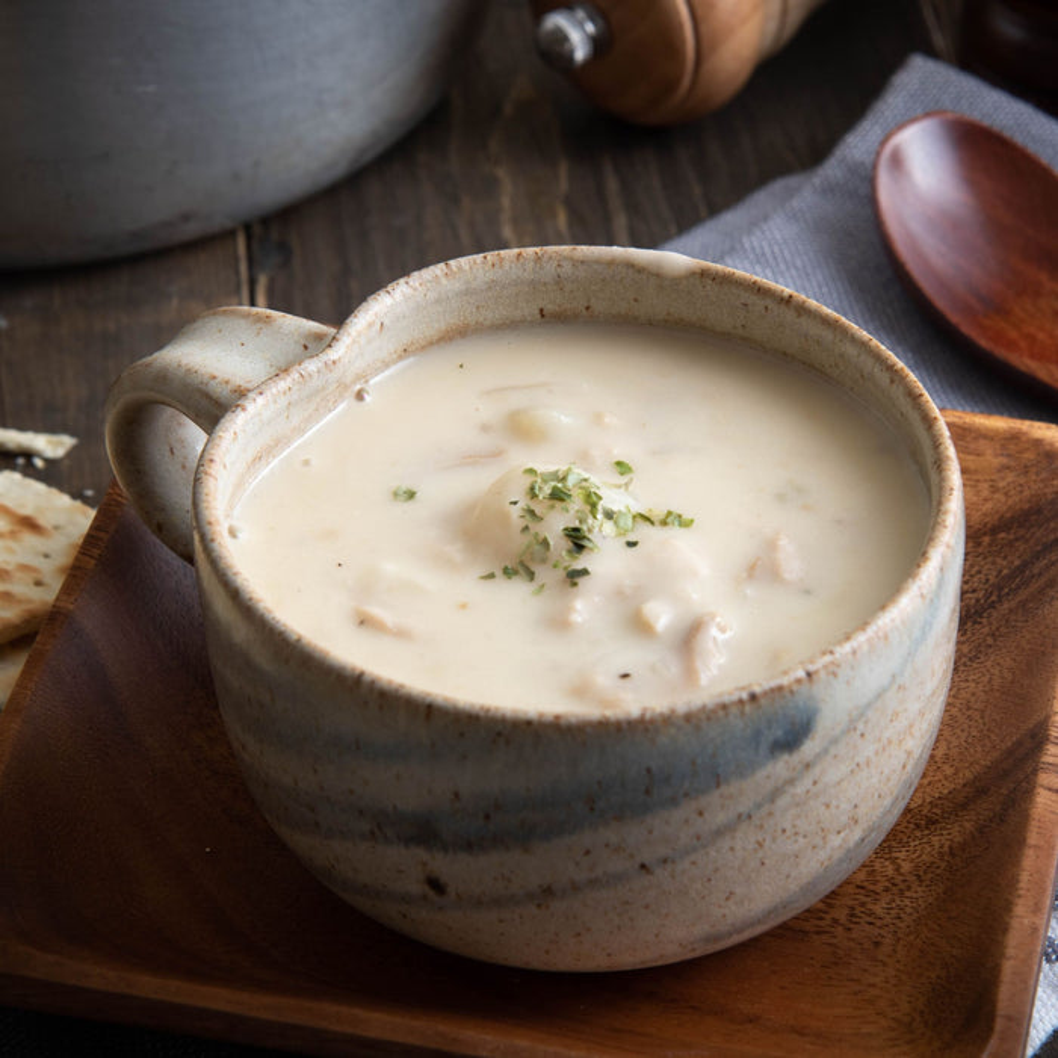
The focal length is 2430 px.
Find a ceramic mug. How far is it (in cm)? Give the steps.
Position in the image: (537, 779)
Opposite edges: (114, 392), (869, 851)
Apparent size = sqrt((869 - 114)**2 + (851 - 392)**2) = 884 px
True size ~ 12.9 cm
Distance = focal length * true size / apparent size = 2430 * 12.9 / 884 = 35.5 cm
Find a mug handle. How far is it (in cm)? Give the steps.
Position in the image: (194, 404)
Opposite edges: (127, 494), (266, 310)
Apparent size = sqrt((266 - 127)**2 + (494 - 310)**2) = 231 px
True size ~ 3.8 cm
Distance = focal length * true size / apparent size = 2430 * 3.8 / 231 = 40.0 cm
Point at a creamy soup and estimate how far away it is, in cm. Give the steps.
Position in the image: (587, 517)
Opposite edges: (230, 535), (925, 505)
Apparent size = sqrt((925 - 230)**2 + (535 - 505)**2) = 696 px
True size ~ 11.2 cm
Distance = focal length * true size / apparent size = 2430 * 11.2 / 696 = 39.1 cm
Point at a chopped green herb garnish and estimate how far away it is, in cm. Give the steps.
Position in the image: (578, 520)
Opposite edges: (493, 575), (692, 519)
Apparent size = sqrt((692 - 493)**2 + (575 - 519)**2) = 207 px
True size ~ 3.3 cm
Distance = focal length * true size / apparent size = 2430 * 3.3 / 207 = 38.7 cm
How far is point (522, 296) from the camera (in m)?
0.429
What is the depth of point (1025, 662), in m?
0.421
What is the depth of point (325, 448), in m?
0.411
